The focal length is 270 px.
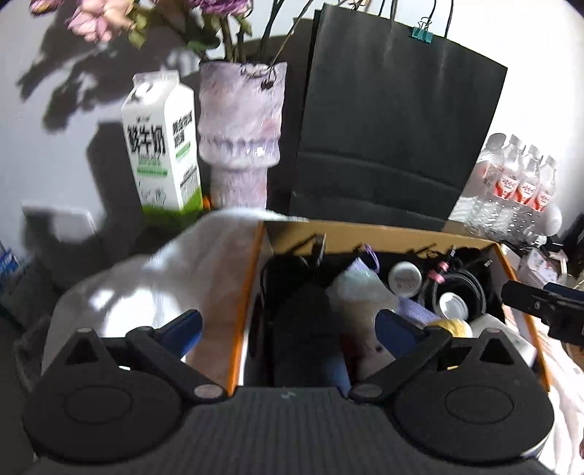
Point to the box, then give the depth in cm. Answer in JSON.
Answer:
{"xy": [365, 234], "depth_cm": 30.6}

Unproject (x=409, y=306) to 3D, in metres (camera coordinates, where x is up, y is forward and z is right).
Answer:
(-0.068, 0.276, 0.131)

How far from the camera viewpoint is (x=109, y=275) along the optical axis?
0.250 meters

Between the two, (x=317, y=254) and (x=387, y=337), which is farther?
(x=317, y=254)

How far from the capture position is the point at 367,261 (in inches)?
12.13

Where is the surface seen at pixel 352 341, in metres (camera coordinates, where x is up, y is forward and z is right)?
(-0.088, 0.232, 0.055)

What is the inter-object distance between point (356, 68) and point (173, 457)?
35.1cm

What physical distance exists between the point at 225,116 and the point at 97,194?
49.9cm

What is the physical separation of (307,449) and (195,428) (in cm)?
2.3

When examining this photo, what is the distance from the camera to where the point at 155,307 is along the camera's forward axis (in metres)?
0.230

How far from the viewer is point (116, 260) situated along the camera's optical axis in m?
0.744

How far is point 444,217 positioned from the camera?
0.375 m

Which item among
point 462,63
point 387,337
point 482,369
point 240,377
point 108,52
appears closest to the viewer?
point 482,369

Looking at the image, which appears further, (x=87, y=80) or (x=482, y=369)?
(x=87, y=80)

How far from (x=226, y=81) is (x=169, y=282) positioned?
0.232m

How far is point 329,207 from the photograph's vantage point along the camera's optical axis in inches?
15.55

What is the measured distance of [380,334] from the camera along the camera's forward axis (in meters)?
0.130

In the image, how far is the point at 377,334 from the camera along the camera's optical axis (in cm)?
13.4
